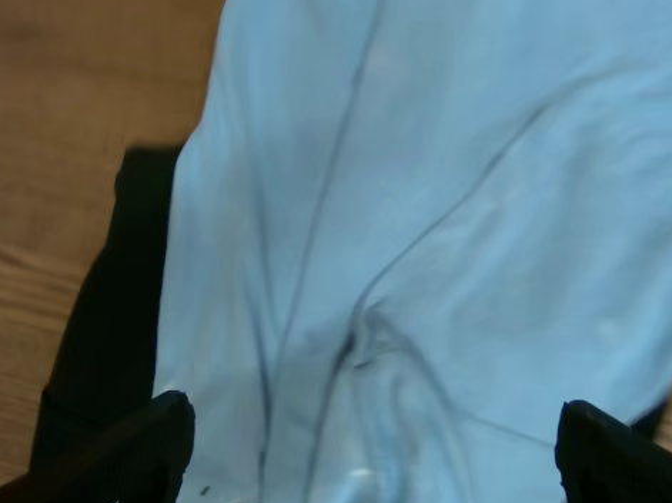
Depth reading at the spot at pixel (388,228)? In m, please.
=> 0.22
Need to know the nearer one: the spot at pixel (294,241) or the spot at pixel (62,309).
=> spot at pixel (294,241)
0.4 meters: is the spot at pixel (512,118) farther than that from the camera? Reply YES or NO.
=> NO
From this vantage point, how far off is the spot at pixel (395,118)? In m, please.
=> 0.22
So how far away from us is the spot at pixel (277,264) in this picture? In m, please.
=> 0.22
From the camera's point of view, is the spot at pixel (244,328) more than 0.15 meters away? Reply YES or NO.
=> YES
